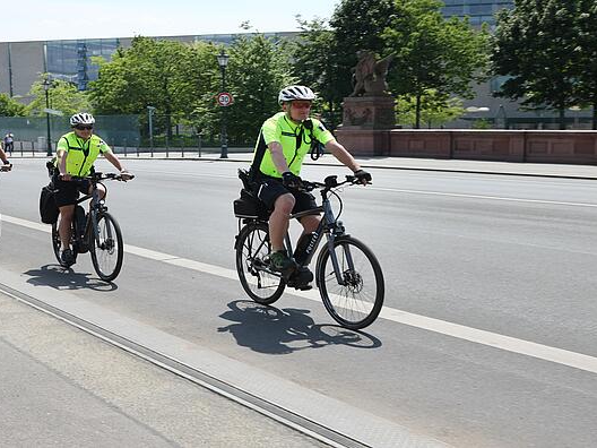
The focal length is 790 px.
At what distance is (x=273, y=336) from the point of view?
6157mm

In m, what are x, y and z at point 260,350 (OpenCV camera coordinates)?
(-0.28, 0.93, 5.79)

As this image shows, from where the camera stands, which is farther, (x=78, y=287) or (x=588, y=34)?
(x=588, y=34)

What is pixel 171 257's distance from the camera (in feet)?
32.0

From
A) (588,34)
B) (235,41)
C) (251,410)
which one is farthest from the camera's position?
(235,41)

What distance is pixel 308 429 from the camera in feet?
13.8

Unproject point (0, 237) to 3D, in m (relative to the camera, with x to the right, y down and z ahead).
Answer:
(-4.49, 0.20, 11.72)

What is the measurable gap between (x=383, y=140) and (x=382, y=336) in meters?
31.1

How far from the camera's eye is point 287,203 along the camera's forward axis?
21.3 ft

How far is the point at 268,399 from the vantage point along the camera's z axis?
4657 mm

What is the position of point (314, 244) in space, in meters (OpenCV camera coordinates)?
(0.14, 0.17, 6.60)

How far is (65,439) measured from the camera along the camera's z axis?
4.03 metres

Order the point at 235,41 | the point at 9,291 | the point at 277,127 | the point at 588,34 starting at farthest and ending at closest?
the point at 235,41
the point at 588,34
the point at 9,291
the point at 277,127

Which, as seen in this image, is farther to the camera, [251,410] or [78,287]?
[78,287]

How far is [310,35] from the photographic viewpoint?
179 feet

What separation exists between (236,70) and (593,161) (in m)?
30.1

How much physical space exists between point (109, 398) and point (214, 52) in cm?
5977

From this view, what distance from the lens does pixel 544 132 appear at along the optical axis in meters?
29.9

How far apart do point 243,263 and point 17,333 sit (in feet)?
7.33

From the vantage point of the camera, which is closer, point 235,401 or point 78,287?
point 235,401

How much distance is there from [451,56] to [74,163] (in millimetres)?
47204

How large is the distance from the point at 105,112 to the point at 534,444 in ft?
213

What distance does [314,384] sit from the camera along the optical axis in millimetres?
4986
